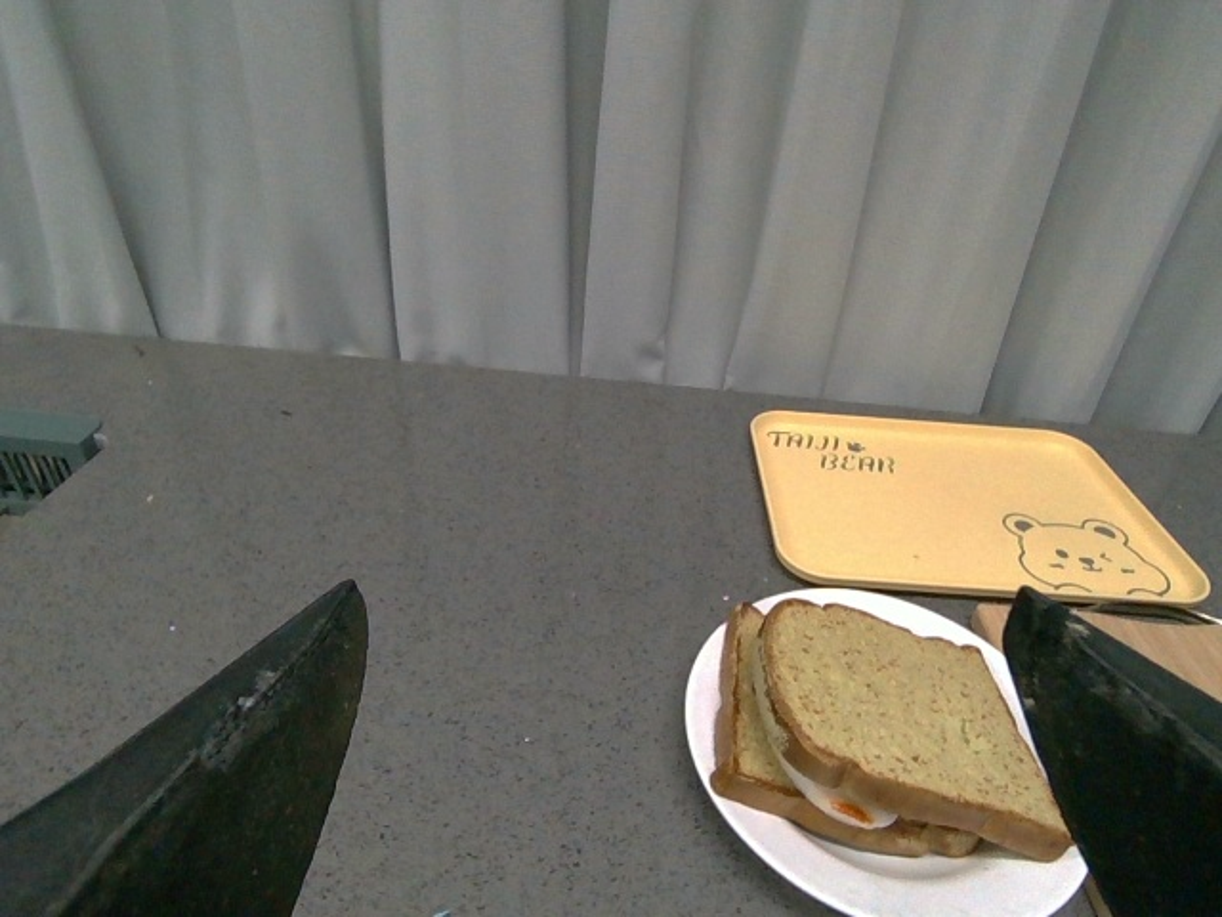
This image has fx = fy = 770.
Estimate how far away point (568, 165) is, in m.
0.656
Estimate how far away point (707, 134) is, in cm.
63.0
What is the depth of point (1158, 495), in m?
0.649
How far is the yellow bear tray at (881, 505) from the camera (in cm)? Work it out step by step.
True size ≈ 31.6 cm
Edges: (763, 495), (1159, 523)
Size in the image = √((1159 − 763)² + (523 − 495)²) = 397 px
Depth = focal length × true size / size in the image = 770 × 31.6 / 397 = 61.3 cm
